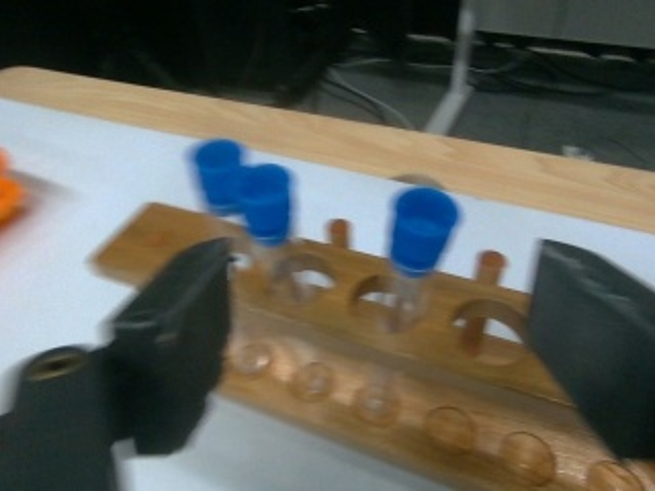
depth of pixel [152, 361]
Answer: 0.06 m
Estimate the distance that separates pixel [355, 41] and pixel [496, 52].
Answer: 0.62 m
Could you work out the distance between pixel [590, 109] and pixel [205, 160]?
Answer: 1.76 m
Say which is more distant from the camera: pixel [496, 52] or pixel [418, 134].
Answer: Pixel [496, 52]
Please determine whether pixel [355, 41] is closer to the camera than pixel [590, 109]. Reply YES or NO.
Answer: NO
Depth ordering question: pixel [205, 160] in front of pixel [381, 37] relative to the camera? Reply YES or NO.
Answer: YES
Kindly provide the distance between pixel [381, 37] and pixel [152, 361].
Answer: 1.86 m
